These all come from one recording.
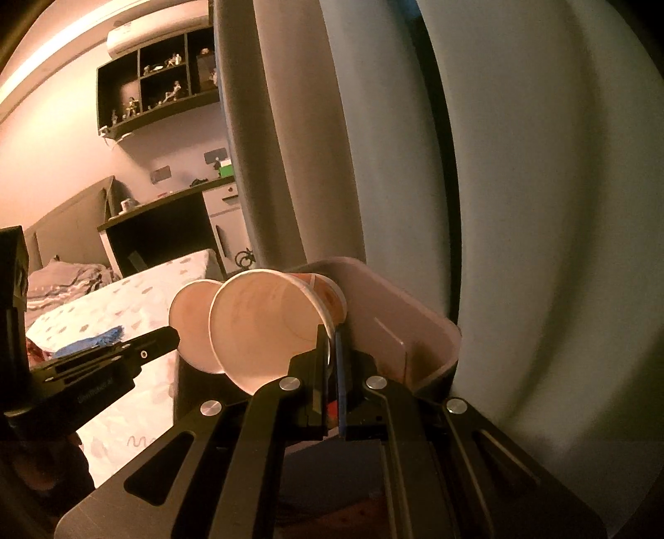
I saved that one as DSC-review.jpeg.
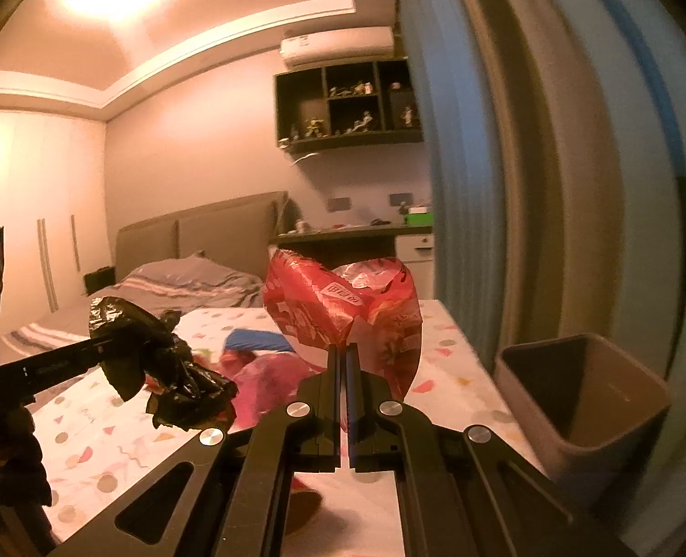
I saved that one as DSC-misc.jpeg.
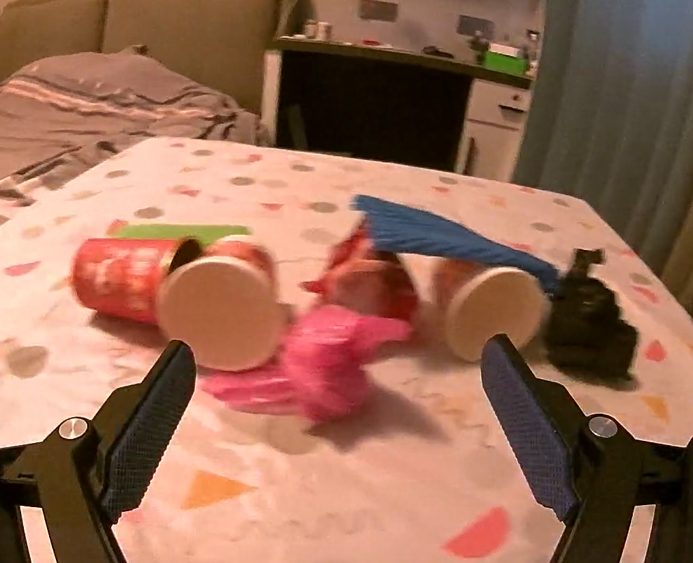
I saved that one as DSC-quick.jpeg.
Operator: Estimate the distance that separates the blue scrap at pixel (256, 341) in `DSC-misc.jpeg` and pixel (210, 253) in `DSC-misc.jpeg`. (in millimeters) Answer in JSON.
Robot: {"answer_mm": 1760}
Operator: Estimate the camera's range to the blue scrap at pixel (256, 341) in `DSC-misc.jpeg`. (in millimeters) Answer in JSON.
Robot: {"answer_mm": 391}
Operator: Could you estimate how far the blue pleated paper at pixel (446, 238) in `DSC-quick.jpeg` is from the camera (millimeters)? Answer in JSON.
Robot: {"answer_mm": 262}
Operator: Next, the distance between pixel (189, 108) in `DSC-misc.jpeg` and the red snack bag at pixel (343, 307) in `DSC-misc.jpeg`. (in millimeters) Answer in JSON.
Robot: {"answer_mm": 2790}
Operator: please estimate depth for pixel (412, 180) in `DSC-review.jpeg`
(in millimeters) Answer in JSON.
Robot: {"answer_mm": 185}
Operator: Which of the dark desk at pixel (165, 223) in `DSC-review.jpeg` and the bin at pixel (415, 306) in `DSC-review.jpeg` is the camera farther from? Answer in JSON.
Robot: {"answer": "dark desk"}
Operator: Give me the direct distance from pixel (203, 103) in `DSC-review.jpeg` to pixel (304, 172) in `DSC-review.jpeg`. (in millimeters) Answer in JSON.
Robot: {"answer_mm": 1766}
